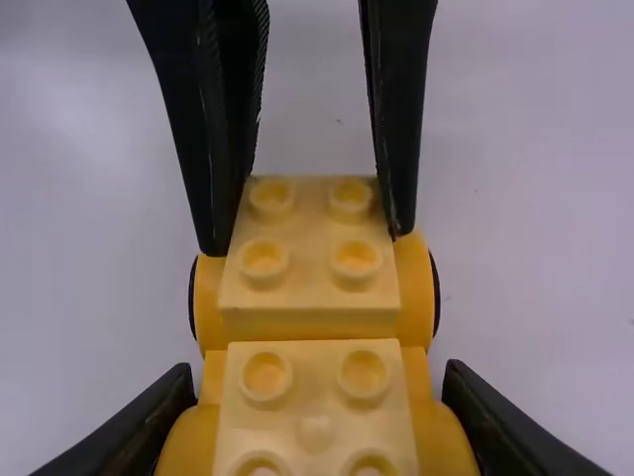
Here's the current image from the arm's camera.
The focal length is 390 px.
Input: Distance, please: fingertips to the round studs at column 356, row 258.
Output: around 3.7 cm
